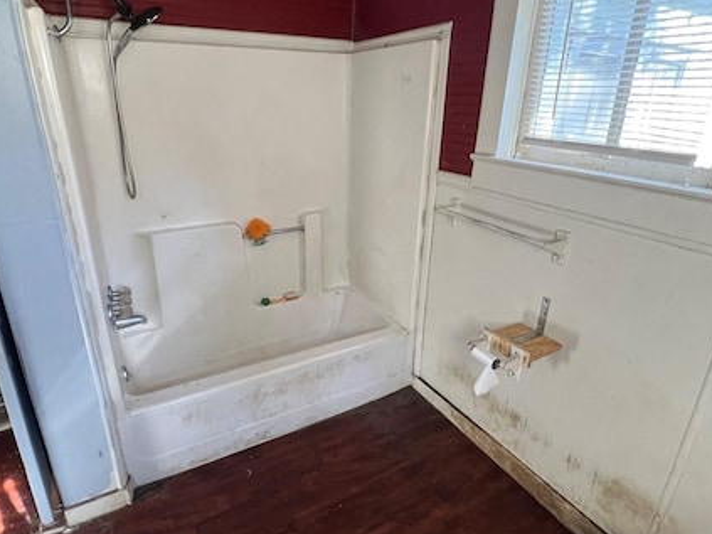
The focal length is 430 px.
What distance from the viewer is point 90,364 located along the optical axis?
1328 millimetres

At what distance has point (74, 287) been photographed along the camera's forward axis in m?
1.22

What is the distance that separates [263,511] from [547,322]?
4.03 ft

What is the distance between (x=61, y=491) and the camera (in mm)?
1435

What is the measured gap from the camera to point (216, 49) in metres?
1.95

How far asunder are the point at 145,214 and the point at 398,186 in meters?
1.22

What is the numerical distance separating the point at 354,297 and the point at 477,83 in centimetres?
134

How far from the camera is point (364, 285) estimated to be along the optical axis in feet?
8.24

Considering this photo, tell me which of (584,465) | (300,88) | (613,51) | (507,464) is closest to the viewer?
(613,51)

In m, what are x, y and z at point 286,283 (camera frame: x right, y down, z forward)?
(-0.41, 0.10, 2.50)

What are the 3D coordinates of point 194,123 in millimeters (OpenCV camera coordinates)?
(-775, -685, 2007)

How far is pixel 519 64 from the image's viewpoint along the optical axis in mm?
1488

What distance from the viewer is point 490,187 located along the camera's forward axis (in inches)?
64.3

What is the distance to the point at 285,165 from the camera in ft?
7.55

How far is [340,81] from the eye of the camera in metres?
2.30

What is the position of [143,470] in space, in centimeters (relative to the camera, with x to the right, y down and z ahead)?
(-81, 77, 162)

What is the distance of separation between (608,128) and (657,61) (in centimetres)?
21

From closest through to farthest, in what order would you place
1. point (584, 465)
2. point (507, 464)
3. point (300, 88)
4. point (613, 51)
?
point (613, 51) → point (584, 465) → point (507, 464) → point (300, 88)

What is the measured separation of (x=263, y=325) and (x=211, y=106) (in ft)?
3.90

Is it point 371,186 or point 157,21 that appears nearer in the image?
point 157,21

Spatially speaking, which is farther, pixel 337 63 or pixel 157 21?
pixel 337 63

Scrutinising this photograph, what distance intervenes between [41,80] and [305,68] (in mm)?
1319
